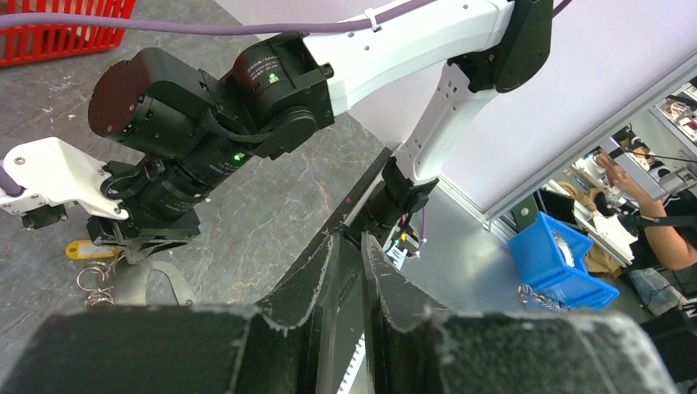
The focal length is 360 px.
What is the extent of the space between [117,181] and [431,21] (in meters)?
0.291

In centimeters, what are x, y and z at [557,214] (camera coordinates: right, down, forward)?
(58.9, 4.9, 102.1)

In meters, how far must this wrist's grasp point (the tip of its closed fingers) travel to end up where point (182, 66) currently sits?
0.192

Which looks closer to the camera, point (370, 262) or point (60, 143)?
point (370, 262)

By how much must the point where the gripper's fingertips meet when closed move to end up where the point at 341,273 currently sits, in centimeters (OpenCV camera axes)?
(-1.8, 9.9, 40.1)

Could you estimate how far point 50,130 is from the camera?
0.438 meters

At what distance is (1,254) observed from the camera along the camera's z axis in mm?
338

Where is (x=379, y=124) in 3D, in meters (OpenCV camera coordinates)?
(0.064, -0.186, 0.901)

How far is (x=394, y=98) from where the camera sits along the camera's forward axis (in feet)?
2.814

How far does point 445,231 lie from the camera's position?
78.3 centimetres

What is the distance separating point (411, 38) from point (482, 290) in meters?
0.579

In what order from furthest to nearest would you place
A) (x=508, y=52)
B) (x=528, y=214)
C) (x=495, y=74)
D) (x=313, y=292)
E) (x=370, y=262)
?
1. (x=528, y=214)
2. (x=495, y=74)
3. (x=508, y=52)
4. (x=370, y=262)
5. (x=313, y=292)

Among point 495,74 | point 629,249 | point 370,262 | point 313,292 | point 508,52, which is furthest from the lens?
point 629,249

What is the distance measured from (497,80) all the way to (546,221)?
22.70 inches

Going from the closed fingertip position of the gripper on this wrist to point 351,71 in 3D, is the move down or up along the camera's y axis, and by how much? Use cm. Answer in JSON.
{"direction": "up", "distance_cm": 11.9}

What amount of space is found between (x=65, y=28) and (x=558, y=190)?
1201 millimetres

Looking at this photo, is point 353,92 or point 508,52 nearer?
point 353,92

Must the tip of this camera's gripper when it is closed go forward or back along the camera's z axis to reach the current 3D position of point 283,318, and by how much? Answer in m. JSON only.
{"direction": "back", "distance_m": 0.080}

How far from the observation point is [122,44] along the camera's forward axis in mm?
592

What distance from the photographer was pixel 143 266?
40.1 cm

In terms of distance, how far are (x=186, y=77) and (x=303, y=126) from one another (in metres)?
0.089

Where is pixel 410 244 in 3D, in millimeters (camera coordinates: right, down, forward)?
(107, 89, 678)

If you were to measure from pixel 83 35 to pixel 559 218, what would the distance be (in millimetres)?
1142

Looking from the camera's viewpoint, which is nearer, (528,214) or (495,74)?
(495,74)

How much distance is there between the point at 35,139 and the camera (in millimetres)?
421

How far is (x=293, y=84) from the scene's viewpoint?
26.7 cm

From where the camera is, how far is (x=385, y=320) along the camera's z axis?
6.6cm
